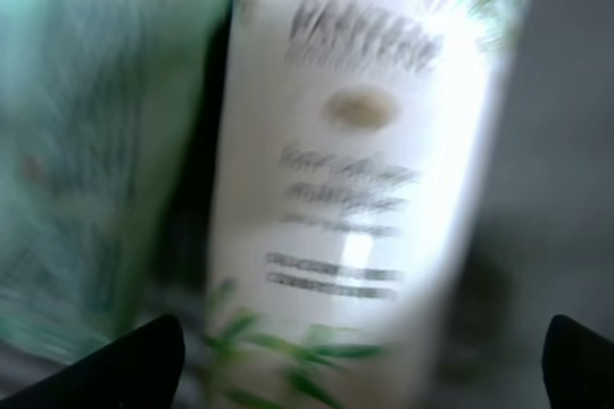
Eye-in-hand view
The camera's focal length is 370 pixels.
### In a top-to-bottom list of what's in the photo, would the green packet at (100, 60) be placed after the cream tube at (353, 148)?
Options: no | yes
no

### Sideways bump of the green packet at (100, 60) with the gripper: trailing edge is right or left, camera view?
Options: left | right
right

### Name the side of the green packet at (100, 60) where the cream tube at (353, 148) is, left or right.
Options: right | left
right

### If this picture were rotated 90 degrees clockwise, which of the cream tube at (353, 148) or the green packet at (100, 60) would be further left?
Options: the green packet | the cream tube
the cream tube

